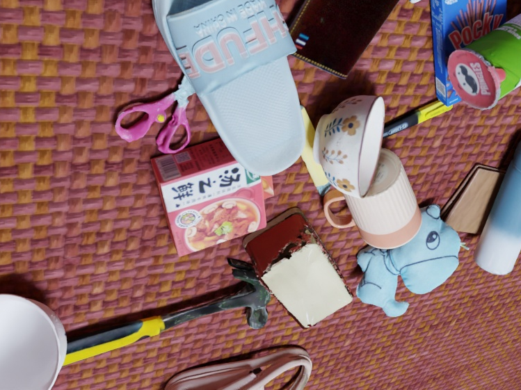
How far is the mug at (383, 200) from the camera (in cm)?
78.9
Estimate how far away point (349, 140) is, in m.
0.67
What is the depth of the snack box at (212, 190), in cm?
68.4
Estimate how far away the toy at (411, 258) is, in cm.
89.8
